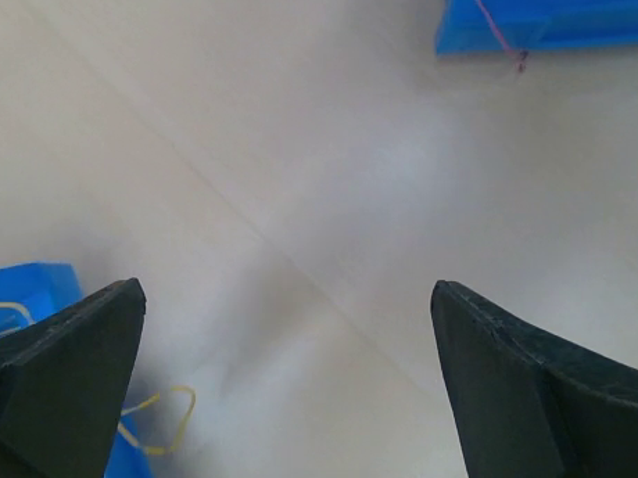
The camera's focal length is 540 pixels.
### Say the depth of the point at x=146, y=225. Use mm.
273 mm

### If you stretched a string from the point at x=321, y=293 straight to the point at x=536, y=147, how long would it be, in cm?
12.9 cm

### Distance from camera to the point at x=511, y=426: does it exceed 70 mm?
yes

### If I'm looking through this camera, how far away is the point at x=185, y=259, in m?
0.271 m

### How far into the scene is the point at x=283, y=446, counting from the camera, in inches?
10.4 in

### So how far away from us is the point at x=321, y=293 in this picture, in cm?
26.8 cm

